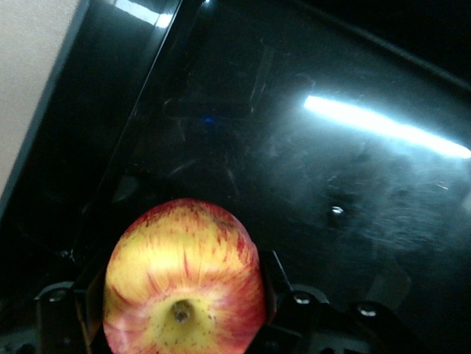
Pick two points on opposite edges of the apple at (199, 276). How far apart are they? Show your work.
Actual size: about 6.0 cm
Endpoints: (106, 276), (261, 276)
Size in pixels = 261 - 106 = 155 px
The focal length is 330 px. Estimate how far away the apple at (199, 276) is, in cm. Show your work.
Depth = focal length * actual size / size in pixels = 330 * 6.0 / 155 = 12.8 cm
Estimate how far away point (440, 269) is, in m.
0.220
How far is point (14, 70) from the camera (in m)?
0.213
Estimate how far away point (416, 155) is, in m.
0.210
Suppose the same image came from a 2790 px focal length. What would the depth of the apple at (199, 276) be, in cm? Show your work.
Depth = focal length * actual size / size in pixels = 2790 * 6.0 / 155 = 108.0 cm
